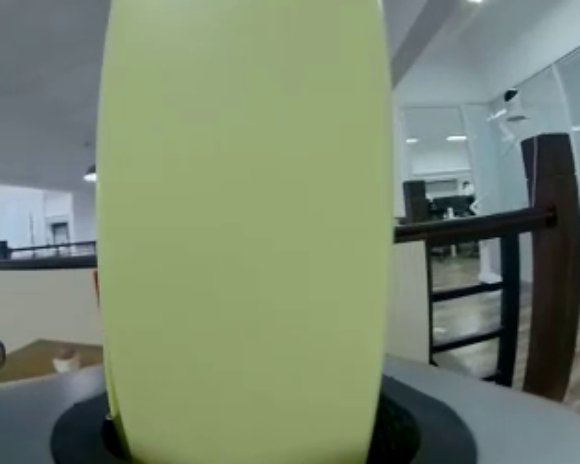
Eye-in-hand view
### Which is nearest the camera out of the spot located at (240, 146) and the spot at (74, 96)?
spot located at (240, 146)

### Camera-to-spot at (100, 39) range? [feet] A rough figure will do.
8

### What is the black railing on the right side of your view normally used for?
keeping people from falling

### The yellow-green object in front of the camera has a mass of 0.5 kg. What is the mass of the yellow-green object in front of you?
The yellow-green object has a mass of 0.5 kg.

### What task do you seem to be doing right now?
It isn't clear what the task is, as a large object close to the camera blocks most of the view.

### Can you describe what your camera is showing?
A large, smooth yellow-green object fills the middle of the view, with a dark railing, a wooden post and a glass-walled office area behind it.

